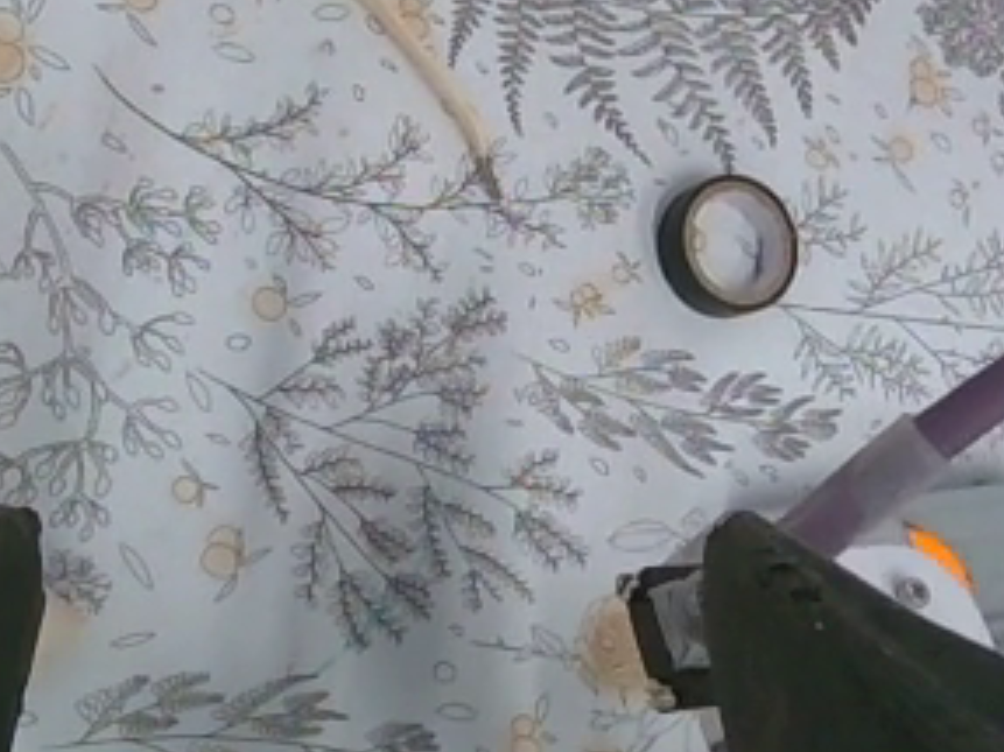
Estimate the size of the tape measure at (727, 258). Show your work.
Physical span: about 4.4 cm
Edge pixels: (727, 176), (727, 316)
Apparent span = 316 - 176 = 140 px
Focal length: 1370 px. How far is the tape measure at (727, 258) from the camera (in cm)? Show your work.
Distance = focal length * physical span / apparent span = 1370 * 4.4 / 140 = 43.1 cm
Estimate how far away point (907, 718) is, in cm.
9.1
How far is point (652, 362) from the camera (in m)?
0.404
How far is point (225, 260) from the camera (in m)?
0.364
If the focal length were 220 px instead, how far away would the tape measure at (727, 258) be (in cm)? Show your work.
Distance = focal length * physical span / apparent span = 220 * 4.4 / 140 = 6.9 cm
